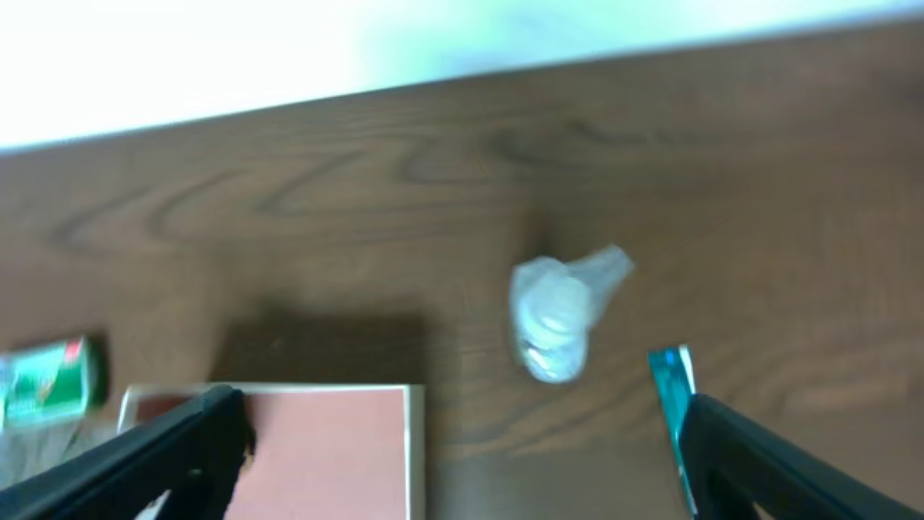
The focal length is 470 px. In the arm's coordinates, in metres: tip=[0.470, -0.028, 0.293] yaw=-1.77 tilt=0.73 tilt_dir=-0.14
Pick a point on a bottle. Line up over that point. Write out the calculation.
Bottle: pixel (559, 291)
Where the gripper would land: (479, 410)
Offset right in the image ≈ 0.049 m
Offset up in the image ≈ 0.069 m
Image right, in the arm's axes = (cos(yaw), sin(yaw)) = (cos(-1.77), sin(-1.77)) = (-0.198, -0.980)
Image up, in the arm's axes = (-sin(yaw), cos(yaw)) = (0.980, -0.198)
Move = offset right * image right + offset up * image up = 0.049 * (-0.198, -0.980) + 0.069 * (0.980, -0.198) = (0.058, -0.062) m
Goal = tip + move = (0.470, -0.028) + (0.058, -0.062) = (0.528, -0.090) m
Length of the move = sqrt(0.058^2 + (-0.062)^2) = 0.085 m
Already lined up (within 0.02 m)? 0.085 >= 0.02, so no
